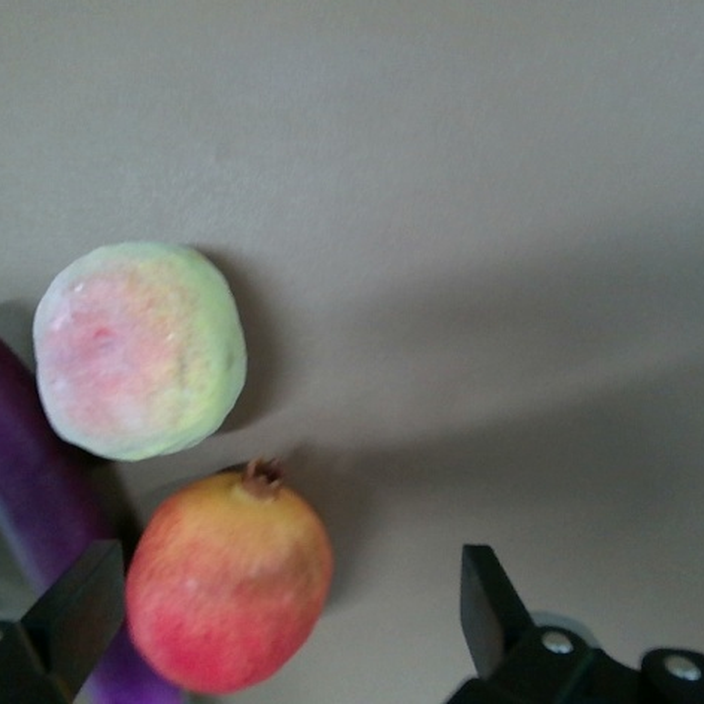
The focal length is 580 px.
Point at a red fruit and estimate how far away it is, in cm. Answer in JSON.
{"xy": [230, 570], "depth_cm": 18.7}
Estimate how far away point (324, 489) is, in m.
0.25
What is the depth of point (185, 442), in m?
0.20
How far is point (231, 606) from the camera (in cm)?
18.4
